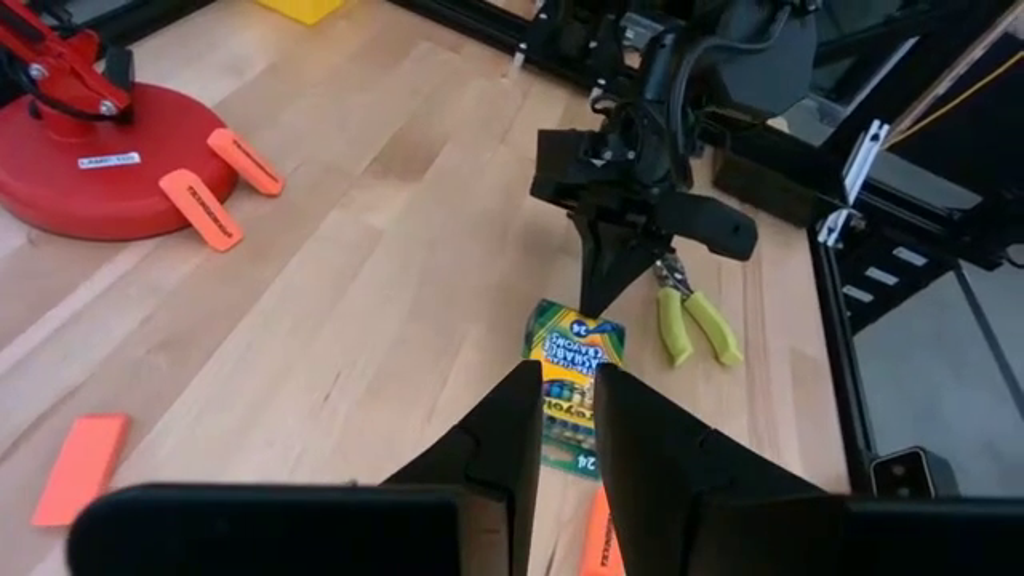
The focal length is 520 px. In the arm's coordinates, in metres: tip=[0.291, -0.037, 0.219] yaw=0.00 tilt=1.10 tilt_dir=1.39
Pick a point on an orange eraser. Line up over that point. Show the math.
Orange eraser: pixel (84, 469)
Going straight down, the gripper lands: below the picture
Error right in the picture ≈ -0.164 m
Error up in the picture ≈ 0.043 m
Picture right, in the arm's axes = (cos(yaw), sin(yaw)) = (cos(0.00), sin(0.00)) = (1.000, 0.000)
Picture up, in the arm's axes = (-sin(yaw), cos(yaw)) = (0.000, 1.000)
Move = error right × picture right + error up × picture up = -0.164 × (1.000, 0.000) + 0.043 × (0.000, 1.000) = (-0.164, 0.043) m
New position = tip + move = (0.291, -0.037) + (-0.164, 0.043) = (0.127, 0.006) m
Distance to move = √((-0.164)² + 0.043²) = 0.170 m
Lined up before the move (within 0.02 m)? 0.170 ≥ 0.02, so no
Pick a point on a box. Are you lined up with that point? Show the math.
Box: pixel (573, 343)
Going straight down, the gripper lands: below the picture
Error right in the picture ≈ 0.098 m
Error up in the picture ≈ 0.165 m
Picture right, in the arm's axes = (cos(yaw), sin(yaw)) = (cos(0.00), sin(0.00)) = (1.000, 0.000)
Picture up, in the arm's axes = (-sin(yaw), cos(yaw)) = (0.000, 1.000)
Move = error right × picture right + error up × picture up = 0.098 × (1.000, 0.000) + 0.165 × (0.000, 1.000) = (0.098, 0.165) m
New position = tip + move = (0.291, -0.037) + (0.098, 0.165) = (0.389, 0.128) m
Distance to move = √(0.098² + 0.165²) = 0.192 m
Lined up (within 0.02 m)? 0.192 ≥ 0.02, so no
